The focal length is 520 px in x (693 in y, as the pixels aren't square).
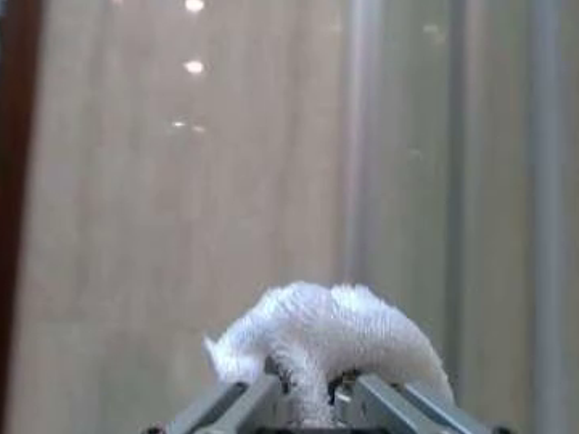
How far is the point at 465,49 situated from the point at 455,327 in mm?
360

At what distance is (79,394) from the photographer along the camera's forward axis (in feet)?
2.660

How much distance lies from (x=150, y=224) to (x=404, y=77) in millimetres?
475

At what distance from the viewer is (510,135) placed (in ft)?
3.046

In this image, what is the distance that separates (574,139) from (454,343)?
0.362 m

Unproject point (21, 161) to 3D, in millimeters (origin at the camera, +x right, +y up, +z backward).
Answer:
(-420, 66, -814)

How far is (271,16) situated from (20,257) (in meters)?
0.507

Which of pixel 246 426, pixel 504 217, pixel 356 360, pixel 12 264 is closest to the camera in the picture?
pixel 246 426

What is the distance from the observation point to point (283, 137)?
0.888m

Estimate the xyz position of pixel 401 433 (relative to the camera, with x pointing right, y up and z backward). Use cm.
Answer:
(3.1, -4.4, -14.5)

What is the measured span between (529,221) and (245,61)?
1.778ft

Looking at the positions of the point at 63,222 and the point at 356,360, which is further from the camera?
the point at 63,222

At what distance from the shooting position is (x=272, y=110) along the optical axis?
89.0cm

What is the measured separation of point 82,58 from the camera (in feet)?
2.813

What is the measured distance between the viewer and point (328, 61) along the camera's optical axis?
0.910 meters

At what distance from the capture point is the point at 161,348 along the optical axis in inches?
32.75

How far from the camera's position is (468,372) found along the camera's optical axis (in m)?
0.887

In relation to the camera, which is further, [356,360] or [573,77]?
[573,77]

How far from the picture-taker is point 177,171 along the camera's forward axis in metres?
0.861

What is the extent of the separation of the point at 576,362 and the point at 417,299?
0.291 metres

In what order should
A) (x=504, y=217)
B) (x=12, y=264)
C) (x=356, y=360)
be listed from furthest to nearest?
(x=504, y=217), (x=12, y=264), (x=356, y=360)

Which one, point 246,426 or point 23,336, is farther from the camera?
point 23,336

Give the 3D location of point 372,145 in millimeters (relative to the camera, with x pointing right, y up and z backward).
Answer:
(140, 91, -874)
